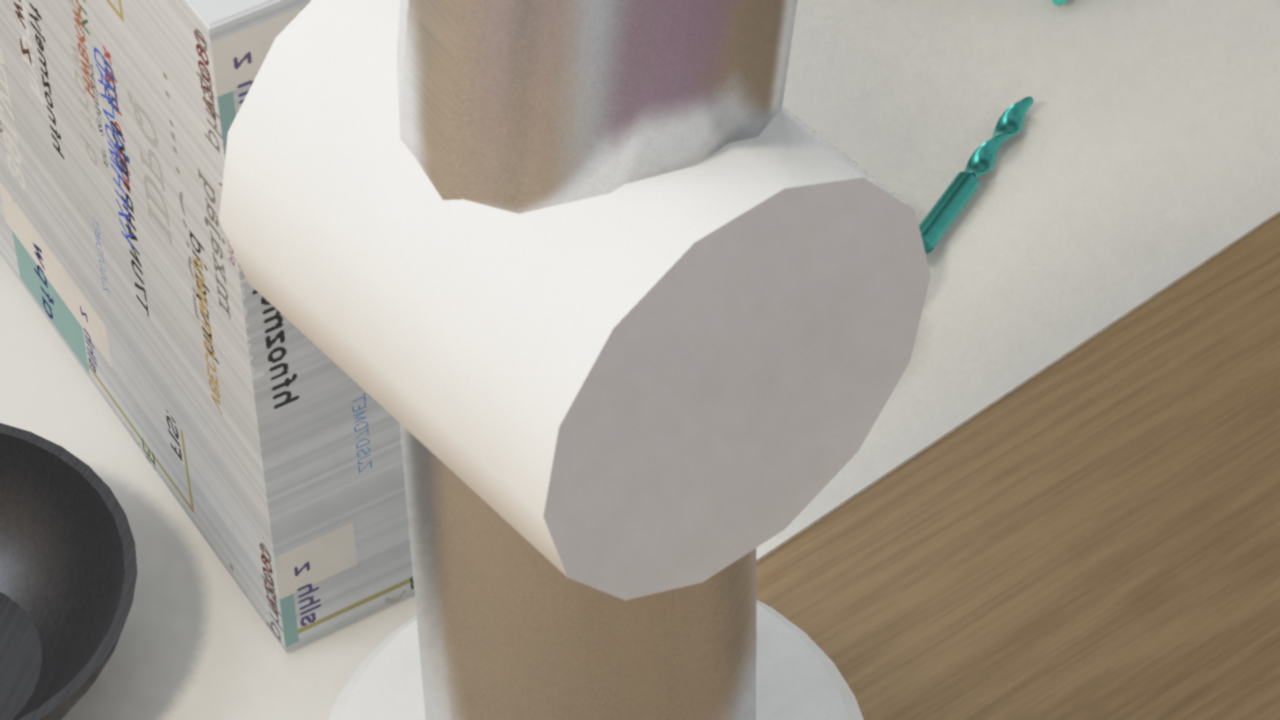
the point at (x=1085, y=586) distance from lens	103 cm
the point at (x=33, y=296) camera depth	111 cm
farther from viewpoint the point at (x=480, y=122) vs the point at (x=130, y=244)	the point at (x=130, y=244)
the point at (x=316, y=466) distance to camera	98 cm
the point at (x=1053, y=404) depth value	108 cm
